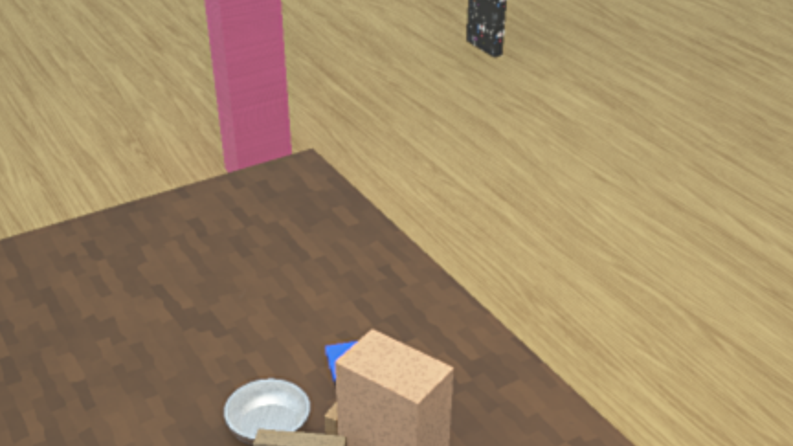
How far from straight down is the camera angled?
56°
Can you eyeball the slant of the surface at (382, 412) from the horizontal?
90°
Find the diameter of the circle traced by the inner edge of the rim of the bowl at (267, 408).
8.3 cm
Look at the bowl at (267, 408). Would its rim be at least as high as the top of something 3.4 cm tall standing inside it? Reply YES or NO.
NO
